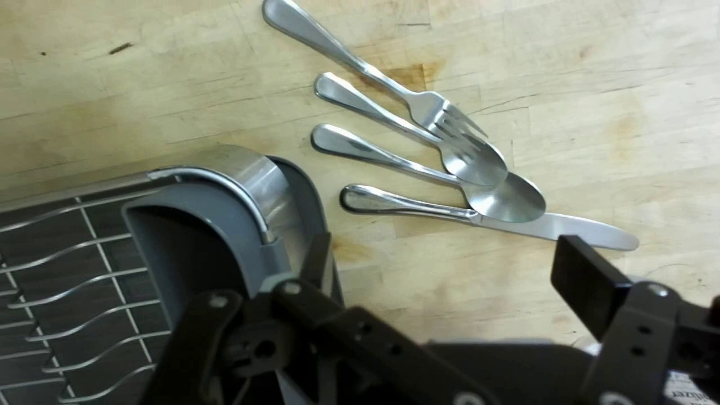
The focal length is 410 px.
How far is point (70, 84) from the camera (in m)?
0.34
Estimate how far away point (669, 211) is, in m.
0.34
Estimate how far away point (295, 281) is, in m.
0.12
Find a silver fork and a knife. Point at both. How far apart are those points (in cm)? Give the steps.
Silver fork: pixel (436, 114), depth ≈ 32.5 cm
Knife: pixel (363, 198), depth ≈ 34.9 cm
Offset across the image ≈ 8.7 cm
Depth offset = 34.9 - 32.5 = 2.4 cm
Distance = √(offset across the image² + depth offset²) = √(8.7² + 2.4²) = 9.0 cm
